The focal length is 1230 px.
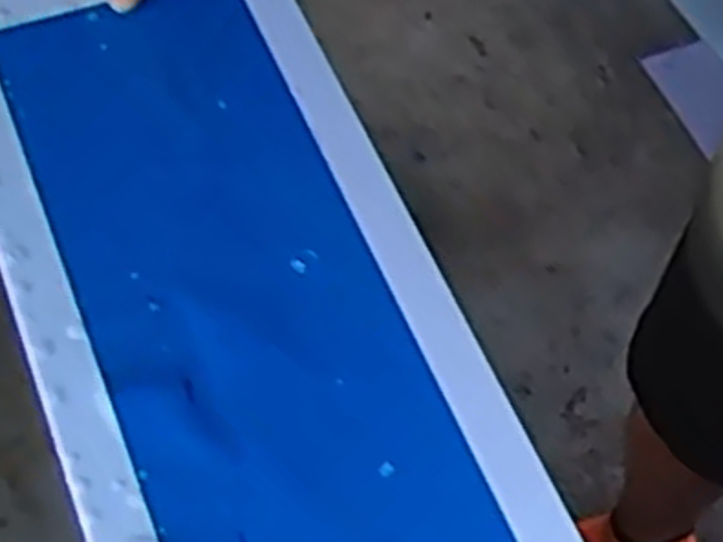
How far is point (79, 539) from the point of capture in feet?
1.752

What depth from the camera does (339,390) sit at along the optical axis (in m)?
0.579

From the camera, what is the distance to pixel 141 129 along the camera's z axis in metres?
0.657

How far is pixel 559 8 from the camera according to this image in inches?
72.47

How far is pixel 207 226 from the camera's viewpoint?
0.633 metres

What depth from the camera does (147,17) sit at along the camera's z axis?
28.15 inches

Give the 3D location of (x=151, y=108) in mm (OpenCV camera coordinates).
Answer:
(-111, -85, 667)

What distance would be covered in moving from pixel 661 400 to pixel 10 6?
1.589 ft

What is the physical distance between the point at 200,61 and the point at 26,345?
0.644 ft

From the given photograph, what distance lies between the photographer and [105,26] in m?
0.711

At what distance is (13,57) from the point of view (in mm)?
693

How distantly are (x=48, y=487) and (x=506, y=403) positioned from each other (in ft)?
0.697

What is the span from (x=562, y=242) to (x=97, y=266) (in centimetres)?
103.4

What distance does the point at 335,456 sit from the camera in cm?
55.4

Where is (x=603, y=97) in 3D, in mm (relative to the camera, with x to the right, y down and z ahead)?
(335, -237, 1721)

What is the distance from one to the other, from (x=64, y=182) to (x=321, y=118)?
0.454 feet

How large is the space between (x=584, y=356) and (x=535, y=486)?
92.1 centimetres

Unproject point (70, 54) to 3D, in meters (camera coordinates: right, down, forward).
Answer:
(-0.160, -0.118, 0.696)
